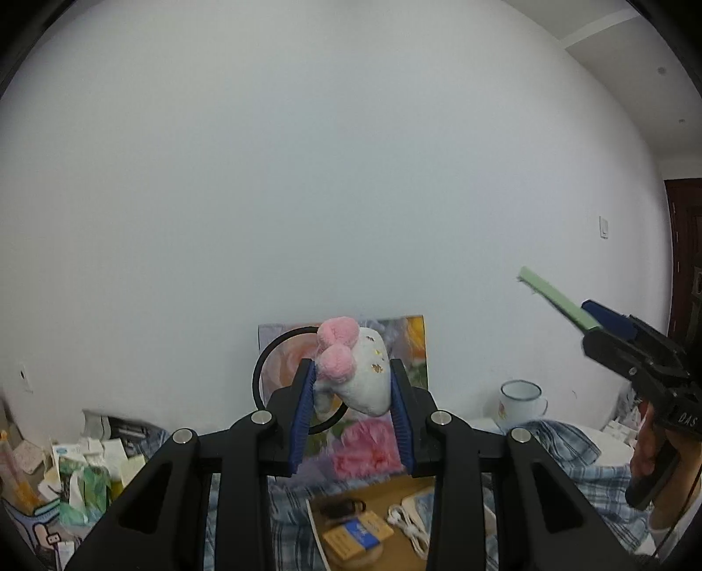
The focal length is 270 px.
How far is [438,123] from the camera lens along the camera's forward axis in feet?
1.687

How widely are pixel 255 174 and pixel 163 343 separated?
36.6 cm

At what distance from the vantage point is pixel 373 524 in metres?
0.278

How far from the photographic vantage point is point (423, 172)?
0.516 meters

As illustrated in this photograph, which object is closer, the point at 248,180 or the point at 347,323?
the point at 347,323

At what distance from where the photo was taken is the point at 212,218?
42.9 cm

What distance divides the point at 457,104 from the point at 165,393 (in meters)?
0.956

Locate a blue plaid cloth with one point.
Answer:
(566, 444)

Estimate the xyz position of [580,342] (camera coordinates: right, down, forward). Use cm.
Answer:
(83.4, 16.6, 70.6)

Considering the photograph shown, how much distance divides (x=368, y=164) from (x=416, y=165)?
10.6 centimetres

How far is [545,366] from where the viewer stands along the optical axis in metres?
0.658

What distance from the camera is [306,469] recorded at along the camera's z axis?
0.411 metres

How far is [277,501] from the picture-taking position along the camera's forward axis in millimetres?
327

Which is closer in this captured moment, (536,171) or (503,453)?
(503,453)

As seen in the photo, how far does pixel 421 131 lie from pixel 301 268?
403 millimetres

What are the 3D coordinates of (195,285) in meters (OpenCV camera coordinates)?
(-0.282, -0.021, 0.433)

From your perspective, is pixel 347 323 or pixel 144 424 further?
pixel 144 424

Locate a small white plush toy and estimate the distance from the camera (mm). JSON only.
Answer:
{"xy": [364, 382], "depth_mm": 102}

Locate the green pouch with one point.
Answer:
(553, 301)

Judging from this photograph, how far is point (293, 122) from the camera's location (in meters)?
0.441

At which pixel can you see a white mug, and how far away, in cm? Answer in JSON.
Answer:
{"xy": [522, 400], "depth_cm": 48.0}
